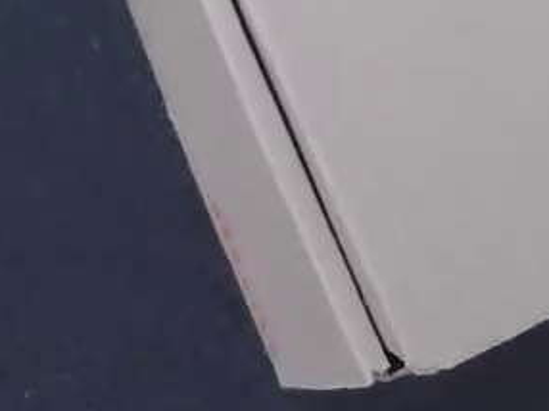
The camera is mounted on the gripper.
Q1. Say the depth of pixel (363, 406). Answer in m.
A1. 0.293

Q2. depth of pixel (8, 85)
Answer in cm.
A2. 28.8

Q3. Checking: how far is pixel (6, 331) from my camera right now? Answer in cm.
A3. 27.8

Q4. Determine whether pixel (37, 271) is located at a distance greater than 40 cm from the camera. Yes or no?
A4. No

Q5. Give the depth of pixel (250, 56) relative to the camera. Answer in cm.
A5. 20.7

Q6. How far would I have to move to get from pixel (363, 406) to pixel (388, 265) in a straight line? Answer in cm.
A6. 10.2

